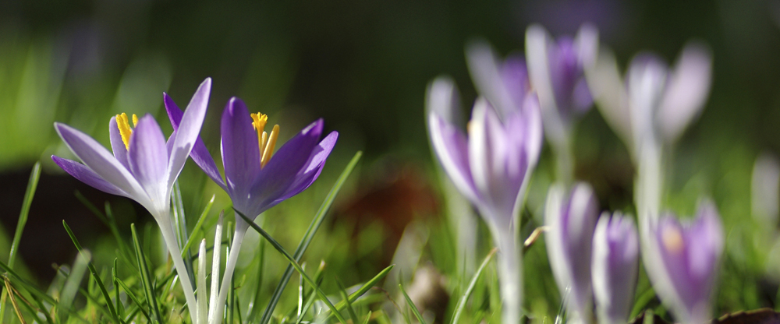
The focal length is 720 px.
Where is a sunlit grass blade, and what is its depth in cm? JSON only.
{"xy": [198, 225], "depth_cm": 20.4}
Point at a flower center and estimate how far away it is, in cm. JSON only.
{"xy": [264, 137], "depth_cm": 19.9}
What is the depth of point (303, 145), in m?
0.180
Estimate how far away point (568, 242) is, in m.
0.216
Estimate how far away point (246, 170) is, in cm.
18.4
